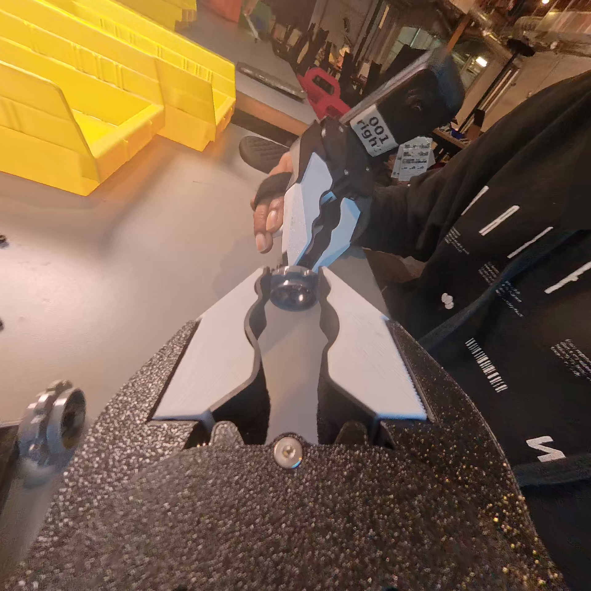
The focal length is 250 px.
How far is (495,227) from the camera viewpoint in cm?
24.7

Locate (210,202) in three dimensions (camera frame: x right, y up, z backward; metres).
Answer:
(-0.118, 0.129, -0.344)

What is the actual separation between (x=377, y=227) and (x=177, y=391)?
0.365m

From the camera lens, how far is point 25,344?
16.2cm

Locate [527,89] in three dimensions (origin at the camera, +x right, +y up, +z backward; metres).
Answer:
(4.019, 3.581, -4.302)

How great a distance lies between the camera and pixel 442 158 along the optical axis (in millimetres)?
3743

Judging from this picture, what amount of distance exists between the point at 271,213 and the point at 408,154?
3.152m

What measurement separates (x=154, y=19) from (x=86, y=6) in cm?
32.5

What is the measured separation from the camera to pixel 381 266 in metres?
0.461

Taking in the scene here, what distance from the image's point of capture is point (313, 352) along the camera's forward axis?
0.248 m

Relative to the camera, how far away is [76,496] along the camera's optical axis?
0.159 feet

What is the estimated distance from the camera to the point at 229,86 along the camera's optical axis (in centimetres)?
50.4

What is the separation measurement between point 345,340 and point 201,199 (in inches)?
12.84

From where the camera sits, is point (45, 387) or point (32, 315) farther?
point (32, 315)

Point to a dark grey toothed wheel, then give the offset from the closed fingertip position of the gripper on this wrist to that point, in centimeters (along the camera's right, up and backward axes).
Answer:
(292, 292), offset (-0.2, -1.3, 0.6)

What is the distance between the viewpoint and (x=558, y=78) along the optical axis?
3.967m

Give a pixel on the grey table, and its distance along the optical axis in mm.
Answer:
[128,271], 225 mm

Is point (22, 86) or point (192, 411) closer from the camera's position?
point (192, 411)

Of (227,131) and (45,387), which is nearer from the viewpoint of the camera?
(45,387)
